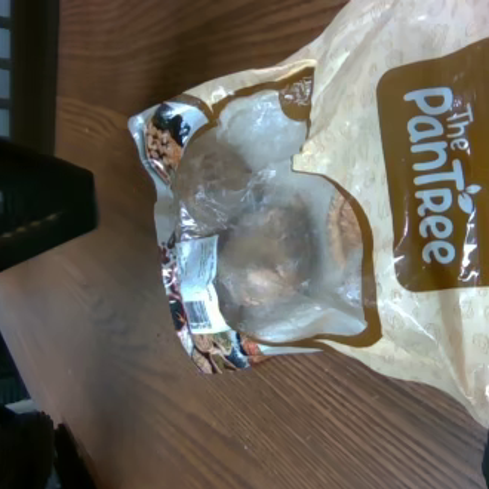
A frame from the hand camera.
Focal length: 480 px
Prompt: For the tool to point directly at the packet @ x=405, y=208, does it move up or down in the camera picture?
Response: up

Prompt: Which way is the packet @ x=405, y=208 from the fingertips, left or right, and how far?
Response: 1.6 in right

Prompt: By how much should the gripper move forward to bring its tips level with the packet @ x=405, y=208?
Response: 2.8 in

